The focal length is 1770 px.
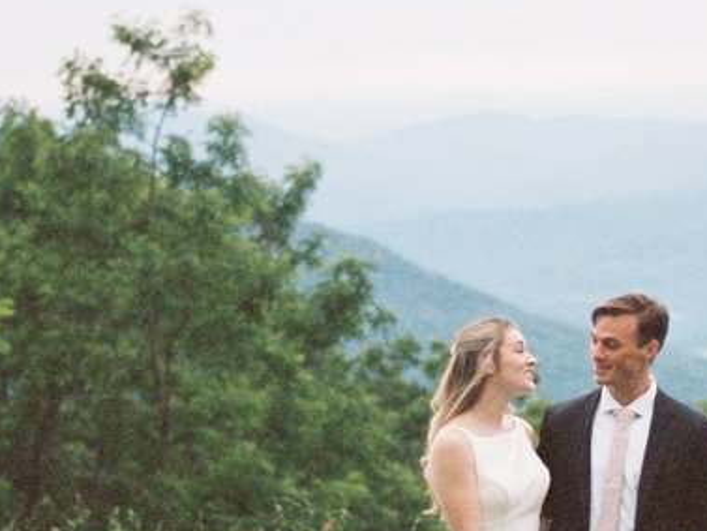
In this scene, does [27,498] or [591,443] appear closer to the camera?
[591,443]

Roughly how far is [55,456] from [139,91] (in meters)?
6.07

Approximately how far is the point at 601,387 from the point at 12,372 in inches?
851

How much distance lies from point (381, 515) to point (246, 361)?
5.15m

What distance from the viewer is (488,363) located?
290 inches

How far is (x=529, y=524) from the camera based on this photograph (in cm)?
742

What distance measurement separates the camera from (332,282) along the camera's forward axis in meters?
35.0

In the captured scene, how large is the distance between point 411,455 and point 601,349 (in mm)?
38089

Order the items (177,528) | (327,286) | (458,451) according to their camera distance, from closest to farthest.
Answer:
(458,451) < (177,528) < (327,286)

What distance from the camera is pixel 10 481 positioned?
27735 millimetres

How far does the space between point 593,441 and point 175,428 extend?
2170 centimetres

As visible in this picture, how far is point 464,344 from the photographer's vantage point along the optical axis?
24.3 feet

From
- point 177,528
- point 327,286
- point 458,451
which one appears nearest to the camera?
point 458,451

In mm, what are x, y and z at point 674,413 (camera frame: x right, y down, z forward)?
(1319, 610, 7202)

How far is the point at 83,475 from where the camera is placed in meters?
28.9

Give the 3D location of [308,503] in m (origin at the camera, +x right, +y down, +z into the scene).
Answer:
(-0.62, 3.31, 24.65)

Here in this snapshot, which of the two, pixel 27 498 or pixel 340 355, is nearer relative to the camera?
pixel 27 498

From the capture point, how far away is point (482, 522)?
7.35 m

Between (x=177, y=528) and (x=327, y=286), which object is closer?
(x=177, y=528)

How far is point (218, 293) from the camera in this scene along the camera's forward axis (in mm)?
27852

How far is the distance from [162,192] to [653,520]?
21.4 metres

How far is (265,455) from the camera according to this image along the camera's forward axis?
92.1ft

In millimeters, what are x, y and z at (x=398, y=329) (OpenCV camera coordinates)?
(1073, 1519, 42233)
